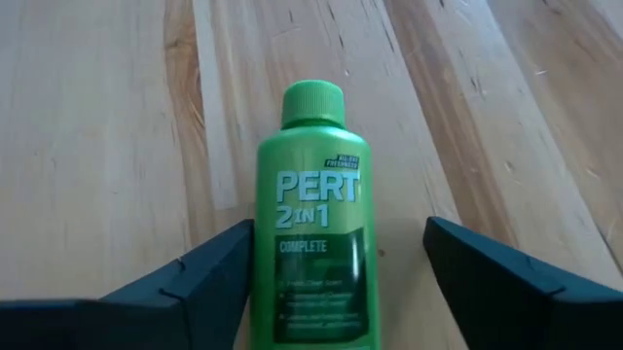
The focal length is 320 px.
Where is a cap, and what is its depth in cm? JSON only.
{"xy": [312, 96], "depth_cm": 10.1}
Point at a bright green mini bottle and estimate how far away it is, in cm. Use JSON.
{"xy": [314, 296], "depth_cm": 8.1}
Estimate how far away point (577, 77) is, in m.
0.12
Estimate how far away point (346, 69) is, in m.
0.13
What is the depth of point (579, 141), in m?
0.11
